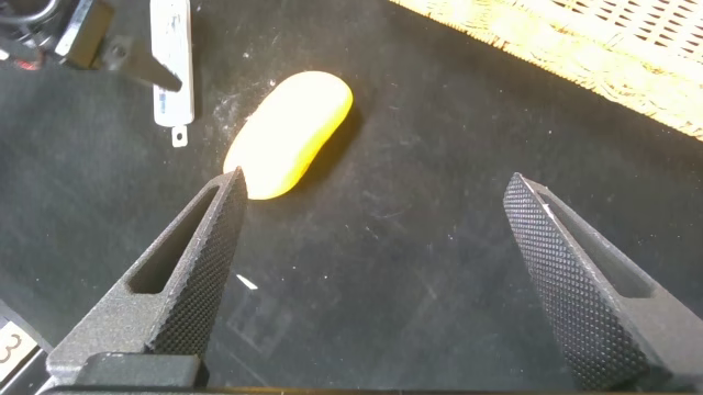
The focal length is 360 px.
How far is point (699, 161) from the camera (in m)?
0.233
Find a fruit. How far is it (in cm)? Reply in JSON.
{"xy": [292, 131], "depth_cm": 27.1}
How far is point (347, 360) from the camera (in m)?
0.293
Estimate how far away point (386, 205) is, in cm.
28.8
